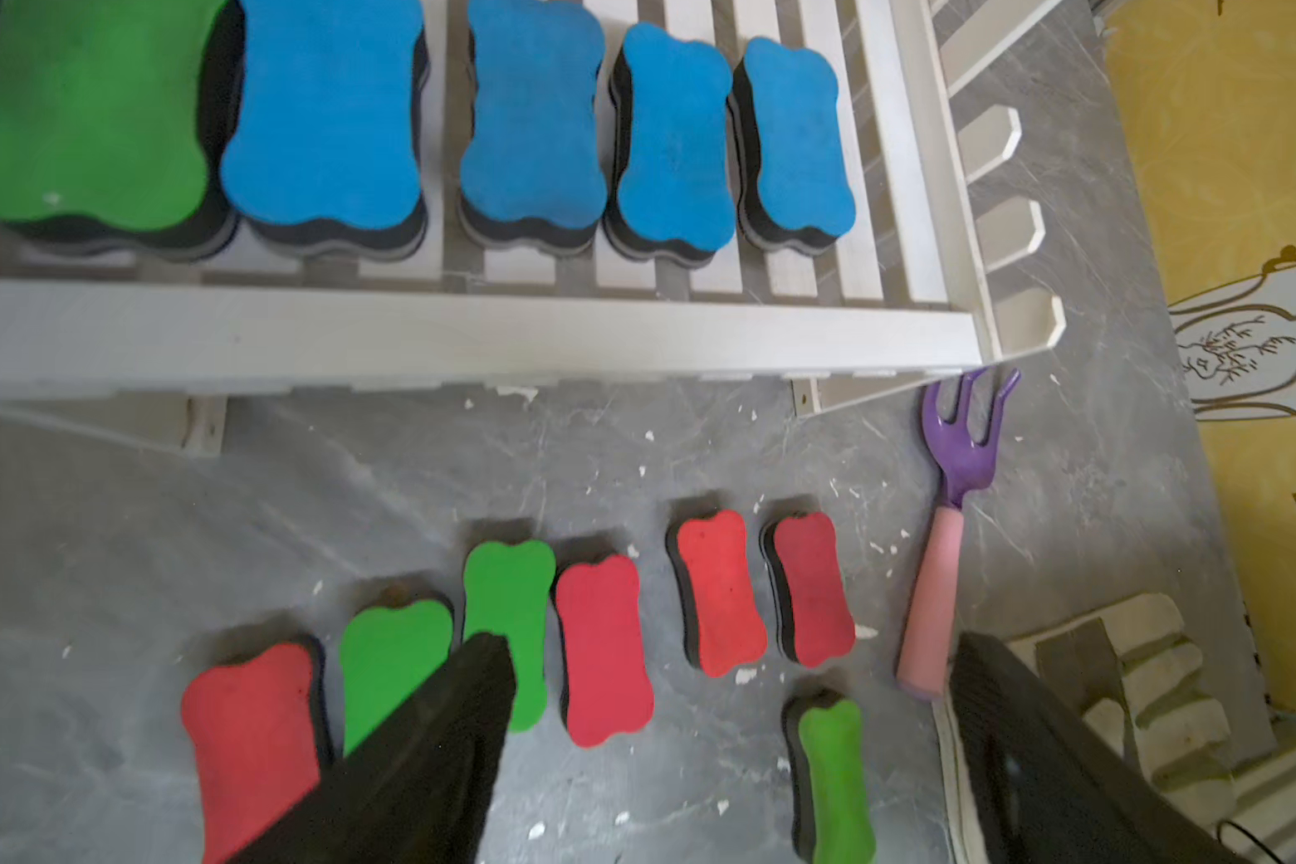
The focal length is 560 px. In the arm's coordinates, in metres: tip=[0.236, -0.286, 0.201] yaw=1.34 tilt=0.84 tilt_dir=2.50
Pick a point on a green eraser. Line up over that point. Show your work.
Green eraser: pixel (85, 75)
Spot straight below the gripper: (563, 578)
Error right in the picture ≈ -0.126 m
Error up in the picture ≈ 0.108 m
Picture right, in the arm's axes = (cos(yaw), sin(yaw)) = (cos(1.34), sin(1.34)) = (0.229, 0.973)
Picture up, in the arm's axes = (-sin(yaw), cos(yaw)) = (-0.973, 0.229)
Move = error right × picture right + error up × picture up = -0.126 × (0.229, 0.973) + 0.108 × (-0.973, 0.229) = (-0.134, -0.098) m
Goal = tip + move = (0.236, -0.286) + (-0.134, -0.098) = (0.102, -0.384) m
Distance to move = √((-0.134)² + (-0.098)²) = 0.166 m
Already lined up (within 0.02 m)? 0.166 ≥ 0.02, so no
